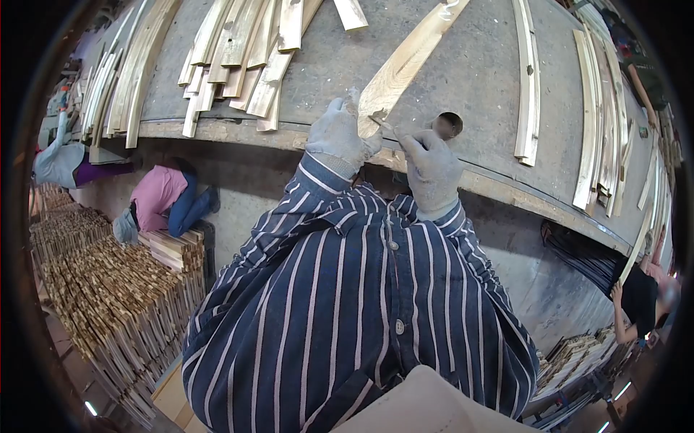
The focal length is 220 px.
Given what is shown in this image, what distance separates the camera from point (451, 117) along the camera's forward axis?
1.238 feet

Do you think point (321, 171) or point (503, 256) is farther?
point (503, 256)

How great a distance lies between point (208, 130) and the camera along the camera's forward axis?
47.0 centimetres

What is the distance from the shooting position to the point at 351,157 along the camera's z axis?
255mm

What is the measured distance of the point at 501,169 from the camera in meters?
0.43

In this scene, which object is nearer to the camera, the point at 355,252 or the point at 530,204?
the point at 355,252

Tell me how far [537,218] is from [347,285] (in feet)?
5.51

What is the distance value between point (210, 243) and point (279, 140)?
133.4cm

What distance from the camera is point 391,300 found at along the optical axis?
16.8 centimetres

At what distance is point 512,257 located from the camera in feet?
4.22

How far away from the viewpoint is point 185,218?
1093mm

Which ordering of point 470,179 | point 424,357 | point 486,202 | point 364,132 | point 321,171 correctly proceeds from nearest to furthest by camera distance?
point 424,357 < point 321,171 < point 364,132 < point 470,179 < point 486,202

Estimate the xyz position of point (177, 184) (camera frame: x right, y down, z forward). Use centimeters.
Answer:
(-101.5, -19.3, 100.8)

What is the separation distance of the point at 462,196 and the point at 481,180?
35.48 inches

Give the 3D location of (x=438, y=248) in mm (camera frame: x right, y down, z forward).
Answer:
(94, 32, 220)

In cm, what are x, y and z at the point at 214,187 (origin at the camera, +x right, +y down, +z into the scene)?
(-94.3, -21.1, 133.7)

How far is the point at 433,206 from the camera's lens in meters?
0.28

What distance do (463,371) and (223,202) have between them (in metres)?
1.61

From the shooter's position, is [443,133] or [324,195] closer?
[324,195]

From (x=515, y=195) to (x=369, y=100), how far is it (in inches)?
17.16

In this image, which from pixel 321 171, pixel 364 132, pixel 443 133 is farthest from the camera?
pixel 443 133

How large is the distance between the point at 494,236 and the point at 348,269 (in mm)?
1440

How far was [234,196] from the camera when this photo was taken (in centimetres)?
137.6
